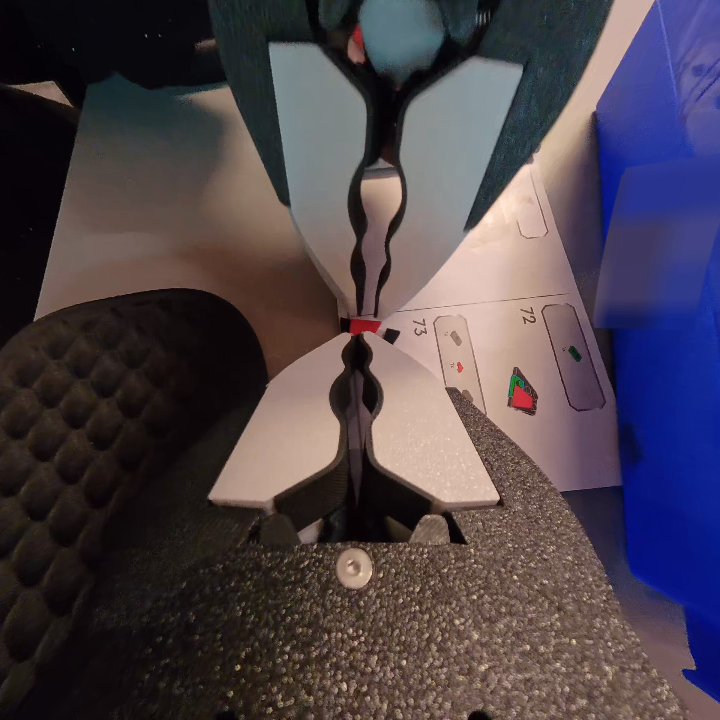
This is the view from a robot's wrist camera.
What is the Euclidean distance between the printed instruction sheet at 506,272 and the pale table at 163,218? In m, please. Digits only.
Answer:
0.201
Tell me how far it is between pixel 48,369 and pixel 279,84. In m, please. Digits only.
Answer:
0.151
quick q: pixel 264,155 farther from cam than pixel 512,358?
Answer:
no
